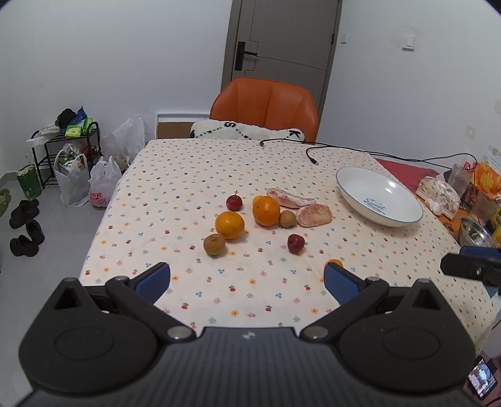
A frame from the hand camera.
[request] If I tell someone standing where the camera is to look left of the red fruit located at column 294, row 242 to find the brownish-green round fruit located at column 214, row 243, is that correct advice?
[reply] Yes.
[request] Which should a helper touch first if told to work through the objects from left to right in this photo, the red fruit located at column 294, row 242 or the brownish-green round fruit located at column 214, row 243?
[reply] The brownish-green round fruit.
